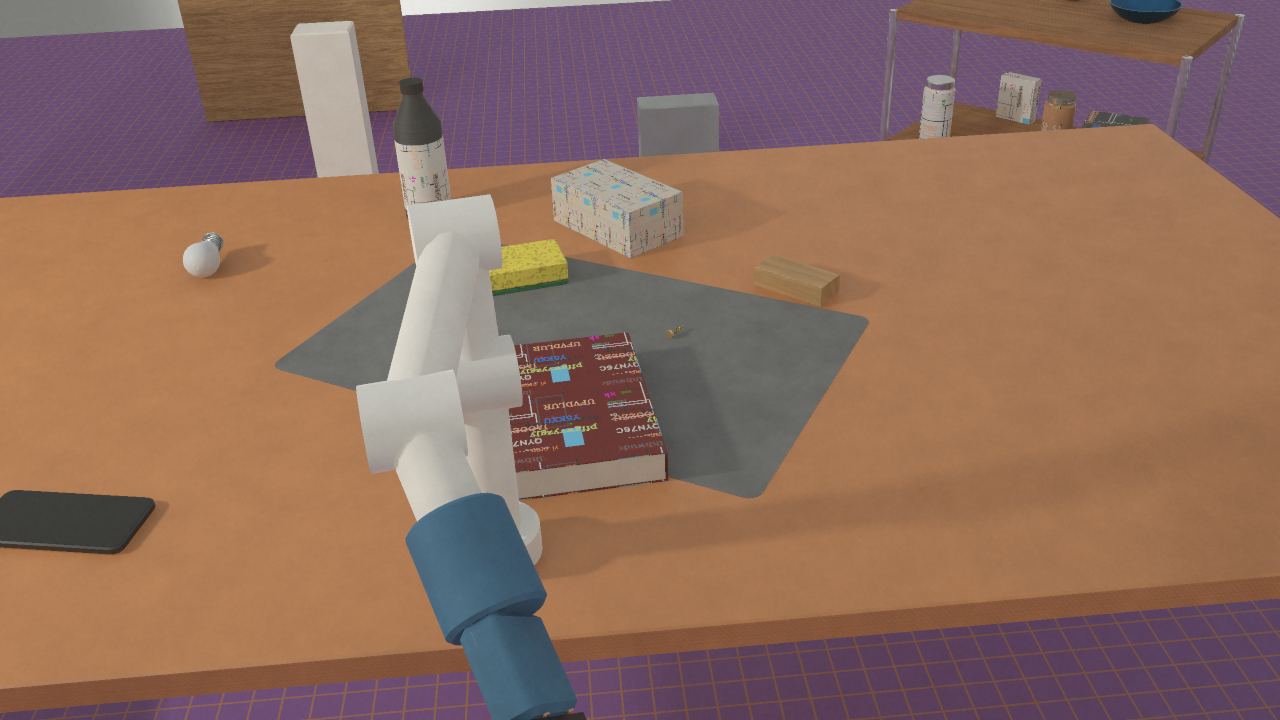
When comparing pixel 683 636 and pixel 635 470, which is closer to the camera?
pixel 683 636

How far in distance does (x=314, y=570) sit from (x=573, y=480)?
236 mm

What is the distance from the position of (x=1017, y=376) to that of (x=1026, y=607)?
0.33m

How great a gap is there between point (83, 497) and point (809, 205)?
959 mm

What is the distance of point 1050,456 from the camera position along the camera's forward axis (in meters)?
1.06

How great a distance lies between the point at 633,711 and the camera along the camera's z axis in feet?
6.01

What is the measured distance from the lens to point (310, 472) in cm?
107.7

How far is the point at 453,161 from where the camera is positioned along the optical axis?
3850 millimetres

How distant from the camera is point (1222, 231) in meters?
1.44

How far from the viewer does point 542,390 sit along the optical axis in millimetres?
1124

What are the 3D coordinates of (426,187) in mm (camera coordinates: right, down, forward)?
(-284, -229, 1514)

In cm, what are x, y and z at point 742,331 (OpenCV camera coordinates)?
(11.4, -3.2, 127.1)

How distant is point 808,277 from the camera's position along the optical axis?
132.3 centimetres

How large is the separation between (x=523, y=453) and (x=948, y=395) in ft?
1.43

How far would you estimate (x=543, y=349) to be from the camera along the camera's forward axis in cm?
119.0

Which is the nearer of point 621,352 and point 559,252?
point 621,352

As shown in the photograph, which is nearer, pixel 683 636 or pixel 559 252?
pixel 683 636
